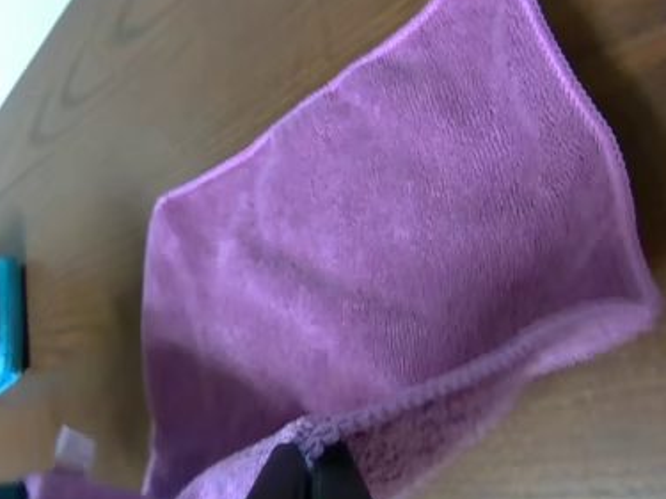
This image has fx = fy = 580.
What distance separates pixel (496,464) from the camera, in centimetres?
approximately 19.9 centimetres

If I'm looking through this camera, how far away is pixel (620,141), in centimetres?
approximately 18.5 centimetres

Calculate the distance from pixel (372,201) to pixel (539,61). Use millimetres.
approximately 83 millimetres

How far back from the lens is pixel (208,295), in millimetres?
approximately 321 millimetres

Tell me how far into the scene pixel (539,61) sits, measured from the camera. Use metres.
approximately 0.200 metres

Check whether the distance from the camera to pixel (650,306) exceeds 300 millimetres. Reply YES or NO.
NO

